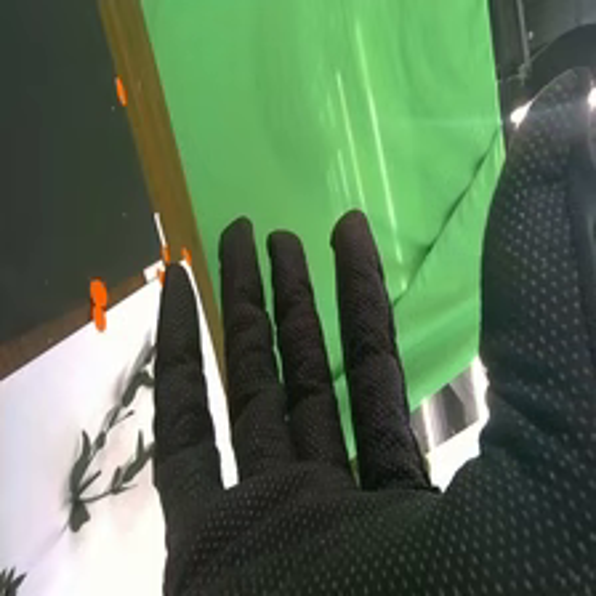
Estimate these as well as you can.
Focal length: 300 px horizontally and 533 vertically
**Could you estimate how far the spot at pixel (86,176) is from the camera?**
It's 260 mm away.

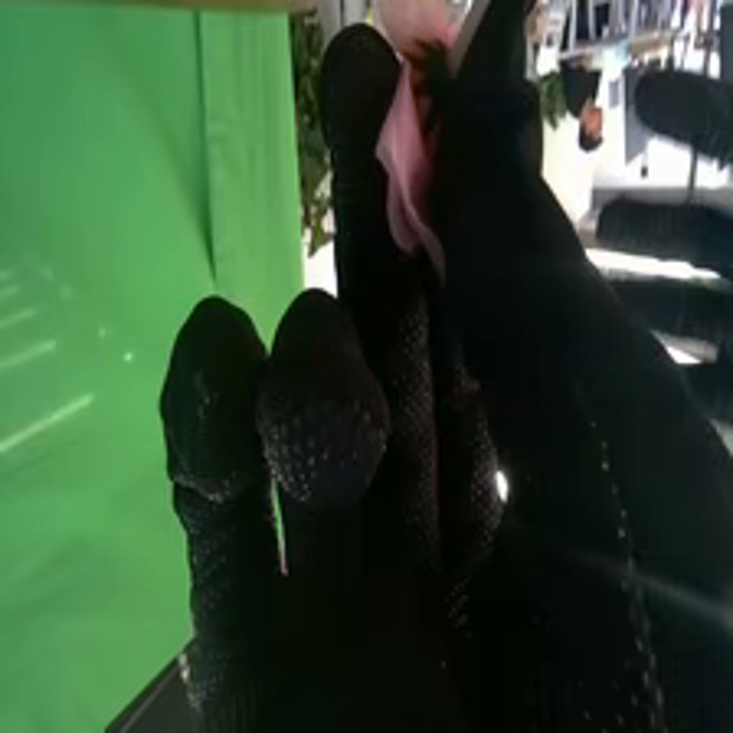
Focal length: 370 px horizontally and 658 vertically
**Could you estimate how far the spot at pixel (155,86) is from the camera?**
It's 975 mm away.

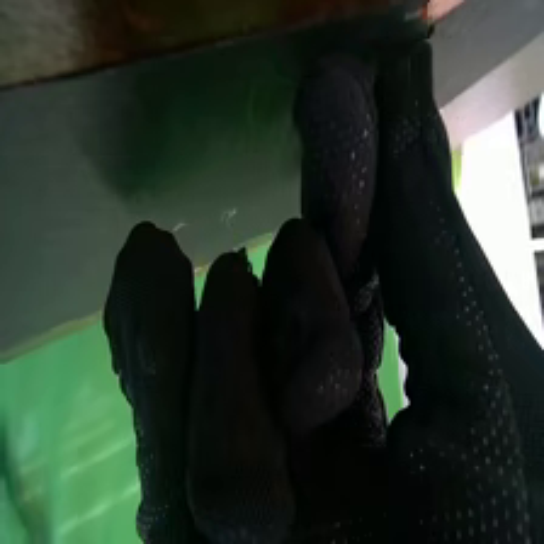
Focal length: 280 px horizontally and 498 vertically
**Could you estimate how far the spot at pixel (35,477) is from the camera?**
It's 1076 mm away.

